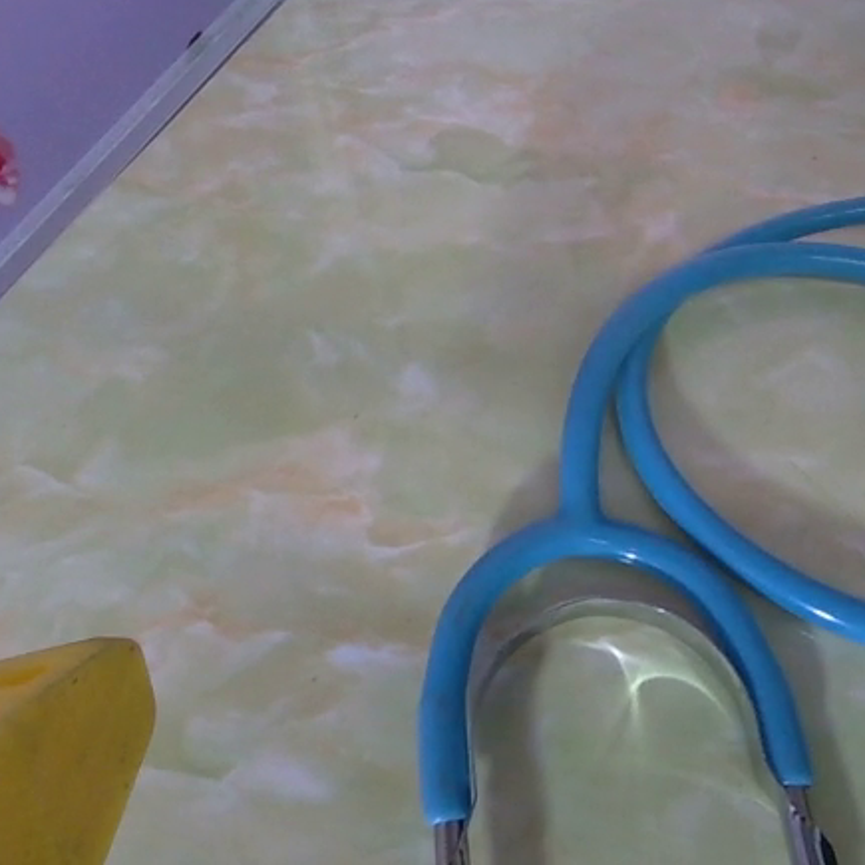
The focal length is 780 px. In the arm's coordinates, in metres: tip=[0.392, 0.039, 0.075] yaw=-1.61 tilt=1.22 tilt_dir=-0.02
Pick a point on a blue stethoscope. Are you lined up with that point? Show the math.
Blue stethoscope: at (798, 589)
Going straight down, the gripper lands at: (546, 767)
Gap right in the image ≈ 0.050 m
Gap up in the image ≈ 0.031 m
Image right, in the arm's axes = (cos(yaw), sin(yaw)) = (cos(-1.61), sin(-1.61)) = (-0.039, -0.999)
Image up, in the arm's axes = (-sin(yaw), cos(yaw)) = (0.999, -0.039)
Move = gap right · image right + gap up · image up = 0.050 · (-0.039, -0.999) + 0.031 · (0.999, -0.039) = (0.029, -0.051) m
Target = tip + move = (0.392, 0.039) + (0.029, -0.051) = (0.421, -0.012) m
Length of the move = √(0.029² + (-0.051)²) = 0.059 m
Lined up (within 0.02 m)? 0.059 ≥ 0.02, so no
